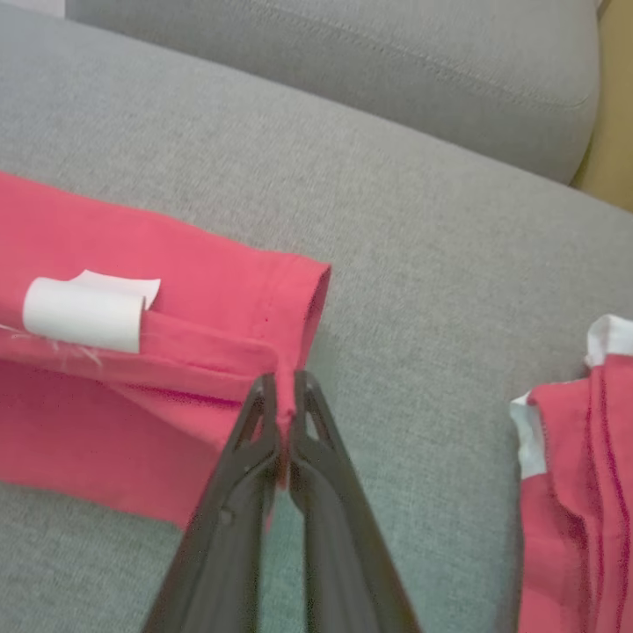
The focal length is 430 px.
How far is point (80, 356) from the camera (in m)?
0.106
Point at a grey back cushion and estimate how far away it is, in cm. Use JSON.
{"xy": [374, 62], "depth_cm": 38.6}
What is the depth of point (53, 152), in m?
0.210
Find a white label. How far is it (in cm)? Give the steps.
Pixel: (86, 312)
Endpoints: (23, 300), (142, 316)
Size in the image = sqrt((142 - 23)^2 + (316 - 300)^2) = 120 px
Actual size: about 2.9 cm
Distance from the camera = focal length * actual size / size in the image = 430 * 2.9 / 120 = 10.4 cm
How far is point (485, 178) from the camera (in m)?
0.272
